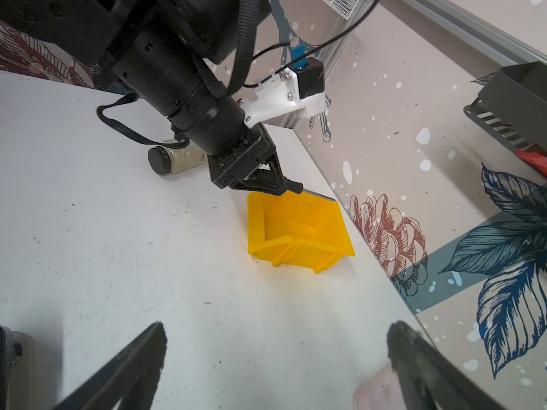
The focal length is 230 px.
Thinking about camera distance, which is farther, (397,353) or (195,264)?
(195,264)

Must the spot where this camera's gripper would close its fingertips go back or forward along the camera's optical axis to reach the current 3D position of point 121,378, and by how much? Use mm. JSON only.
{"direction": "back", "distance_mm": 25}

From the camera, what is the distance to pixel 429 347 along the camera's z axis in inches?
3.01

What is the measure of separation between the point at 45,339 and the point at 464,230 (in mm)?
659

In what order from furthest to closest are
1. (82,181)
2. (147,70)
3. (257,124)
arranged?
(82,181), (257,124), (147,70)

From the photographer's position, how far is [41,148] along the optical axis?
336 millimetres

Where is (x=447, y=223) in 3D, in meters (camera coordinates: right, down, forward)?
(0.374, 0.037, 0.485)

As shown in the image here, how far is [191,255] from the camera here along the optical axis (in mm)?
344

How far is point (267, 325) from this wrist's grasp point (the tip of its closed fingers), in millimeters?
266

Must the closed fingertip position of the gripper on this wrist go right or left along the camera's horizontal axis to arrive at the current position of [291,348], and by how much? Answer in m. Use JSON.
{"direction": "right", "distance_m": 0.025}

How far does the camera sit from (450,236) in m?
0.482

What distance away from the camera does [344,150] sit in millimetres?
667

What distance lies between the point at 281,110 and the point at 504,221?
476mm

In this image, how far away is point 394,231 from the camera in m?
0.568

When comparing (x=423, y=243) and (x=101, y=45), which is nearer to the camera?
(x=101, y=45)

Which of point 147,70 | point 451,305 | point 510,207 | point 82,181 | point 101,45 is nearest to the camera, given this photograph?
point 101,45

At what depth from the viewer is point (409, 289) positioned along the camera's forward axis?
21.39 inches

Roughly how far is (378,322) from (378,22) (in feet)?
2.158

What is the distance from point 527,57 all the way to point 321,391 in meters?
0.566

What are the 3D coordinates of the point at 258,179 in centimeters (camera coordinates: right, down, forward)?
(-1.8, -3.0, 28.9)

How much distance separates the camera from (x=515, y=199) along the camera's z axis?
0.405m

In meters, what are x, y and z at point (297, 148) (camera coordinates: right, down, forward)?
(0.075, -0.163, 0.702)

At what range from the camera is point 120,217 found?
330 millimetres

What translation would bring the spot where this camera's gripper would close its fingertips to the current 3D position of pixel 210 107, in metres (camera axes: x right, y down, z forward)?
(-0.056, -0.130, 0.109)

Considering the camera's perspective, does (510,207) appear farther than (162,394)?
Yes

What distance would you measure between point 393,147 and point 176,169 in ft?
1.638

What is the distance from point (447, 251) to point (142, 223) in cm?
58.8
